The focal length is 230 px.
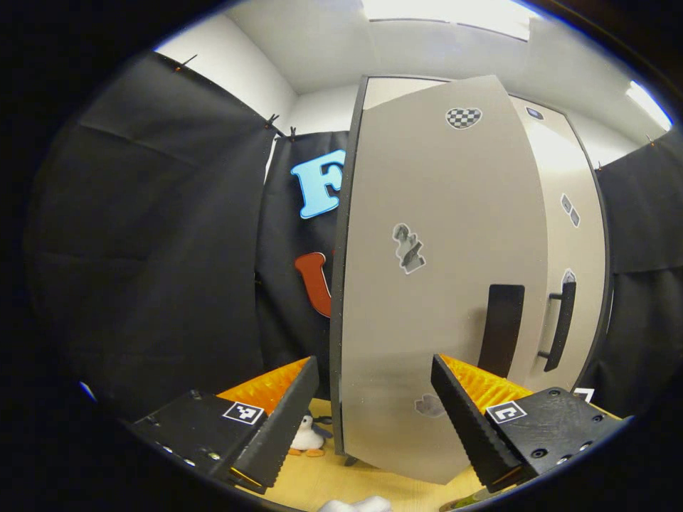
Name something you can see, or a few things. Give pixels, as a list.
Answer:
- dark handle [501, 326]

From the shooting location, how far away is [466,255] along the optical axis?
0.22m

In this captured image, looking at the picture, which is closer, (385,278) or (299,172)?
(385,278)

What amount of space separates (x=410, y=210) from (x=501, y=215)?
11.2cm

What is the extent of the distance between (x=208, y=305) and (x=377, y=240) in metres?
0.72

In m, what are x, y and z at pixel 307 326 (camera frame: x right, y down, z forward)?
(-0.158, 0.347, 0.970)

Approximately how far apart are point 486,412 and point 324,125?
139.3 centimetres

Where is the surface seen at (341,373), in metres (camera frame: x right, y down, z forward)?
(-0.007, 0.206, 0.315)

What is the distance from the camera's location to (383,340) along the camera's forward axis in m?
0.28

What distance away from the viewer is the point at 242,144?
77.3 cm

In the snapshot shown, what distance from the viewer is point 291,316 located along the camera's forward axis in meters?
0.98

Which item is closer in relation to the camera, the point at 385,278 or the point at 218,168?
the point at 385,278

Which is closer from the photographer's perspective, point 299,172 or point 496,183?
point 496,183

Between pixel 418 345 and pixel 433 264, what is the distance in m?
0.11

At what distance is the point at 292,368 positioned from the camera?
125mm

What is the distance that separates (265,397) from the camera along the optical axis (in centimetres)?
8.8

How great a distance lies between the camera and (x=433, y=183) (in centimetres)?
25.1

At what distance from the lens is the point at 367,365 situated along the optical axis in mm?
289
